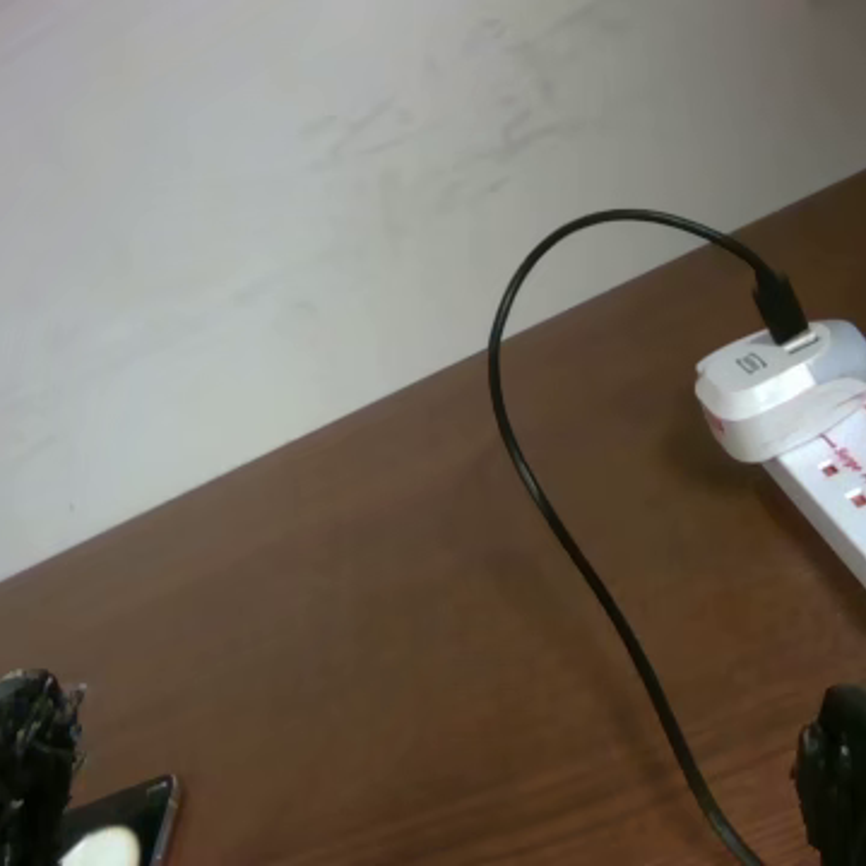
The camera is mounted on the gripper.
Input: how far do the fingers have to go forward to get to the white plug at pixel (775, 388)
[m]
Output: 0.230 m
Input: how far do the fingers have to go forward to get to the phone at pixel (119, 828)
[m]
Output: 0.174 m
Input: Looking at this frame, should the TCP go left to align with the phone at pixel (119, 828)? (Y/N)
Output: Y
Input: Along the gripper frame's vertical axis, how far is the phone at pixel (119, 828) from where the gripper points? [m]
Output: down by 0.241 m
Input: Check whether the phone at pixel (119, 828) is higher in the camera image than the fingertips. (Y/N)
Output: N
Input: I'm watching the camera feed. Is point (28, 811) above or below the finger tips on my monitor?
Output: below
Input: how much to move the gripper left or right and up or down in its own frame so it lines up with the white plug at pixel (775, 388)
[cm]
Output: right by 13.5 cm, then down by 4.7 cm
